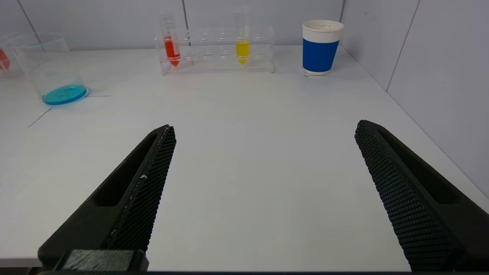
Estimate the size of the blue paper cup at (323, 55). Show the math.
Physical size ≈ 10.8 cm
Edge pixels: (323, 20), (323, 75)
Apparent size = 75 - 20 = 55 px
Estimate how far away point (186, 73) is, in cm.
52.8
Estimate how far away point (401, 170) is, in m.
0.087
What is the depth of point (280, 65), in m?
0.547
